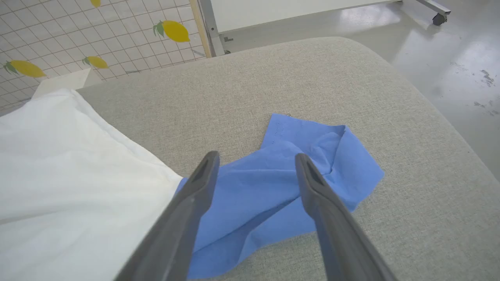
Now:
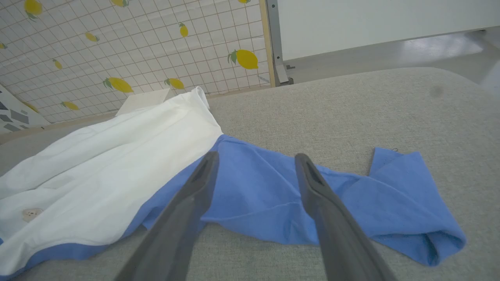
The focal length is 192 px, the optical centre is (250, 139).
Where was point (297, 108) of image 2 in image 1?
[209, 82]
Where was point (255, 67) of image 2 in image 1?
[187, 40]
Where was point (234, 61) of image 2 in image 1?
[161, 33]
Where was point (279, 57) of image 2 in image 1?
[213, 28]
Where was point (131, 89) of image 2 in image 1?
[43, 73]
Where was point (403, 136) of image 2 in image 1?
[298, 101]
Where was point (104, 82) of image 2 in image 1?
[6, 66]
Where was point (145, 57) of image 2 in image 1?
[52, 33]
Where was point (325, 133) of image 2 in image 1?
[231, 105]
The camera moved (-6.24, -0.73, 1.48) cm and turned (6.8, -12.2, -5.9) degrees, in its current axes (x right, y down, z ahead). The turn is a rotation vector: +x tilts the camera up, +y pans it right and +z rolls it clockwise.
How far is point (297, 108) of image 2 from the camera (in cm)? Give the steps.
Match in image 1: (209, 82)
Lens distortion: small
Corrected for the turn = (209, 82) rotated by (-6.8, 12.2, 5.9) degrees = (256, 105)
Parallax in x = 256 - 297 = -41 px
Pixels from centre = 256 - 250 = 6 px
Depth = (focal length · move right - pixels from centre · move ahead) / parallax = (192 · (-6.24) - 6 · 1.48) / (-41) = (-1198.08 - 8.88) / (-41) = -1206.96 / (-41) = 29.4 cm
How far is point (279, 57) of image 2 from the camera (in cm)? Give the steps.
Match in image 1: (213, 28)
Lens distortion: small
Corrected for the turn = (213, 28) rotated by (-6.8, 12.2, 5.9) degrees = (265, 57)
Parallax in x = 265 - 279 = -14 px
Pixels from centre = 265 - 250 = 15 px
Depth = (focal length · move right - pixels from centre · move ahead) / parallax = (192 · (-6.24) - 15 · 1.48) / (-14) = (-1198.08 - 22.2) / (-14) = -1220.28 / (-14) = 87.2 cm
